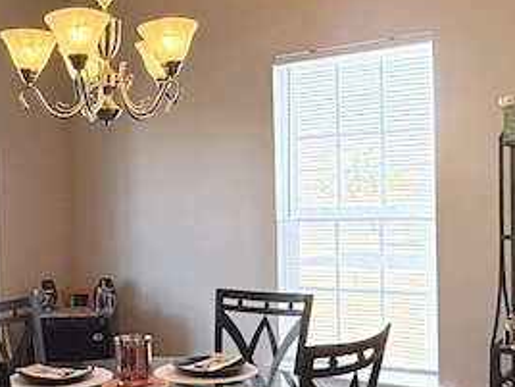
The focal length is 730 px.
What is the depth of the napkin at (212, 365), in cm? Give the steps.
Endpoints: (186, 371), (240, 356)
Actual size ~ 21.1 cm
Size in pixels = sqrt((240 - 186)**2 + (371 - 356)**2) = 56 px
Distance from the camera = focal length * actual size / size in pixels = 730 * 21.1 / 56 = 275.1 cm
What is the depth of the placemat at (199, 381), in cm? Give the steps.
Endpoints: (153, 374), (257, 374)
Actual size ~ 37.0 cm
Size in pixels = 257 - 153 = 104 px
Distance from the camera = focal length * actual size / size in pixels = 730 * 37.0 / 104 = 259.7 cm
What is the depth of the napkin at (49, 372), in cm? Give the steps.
Endpoints: (17, 370), (88, 374)
Actual size ~ 26.4 cm
Size in pixels = sqrt((88 - 17)**2 + (374 - 370)**2) = 71 px
Distance from the camera = focal length * actual size / size in pixels = 730 * 26.4 / 71 = 271.4 cm
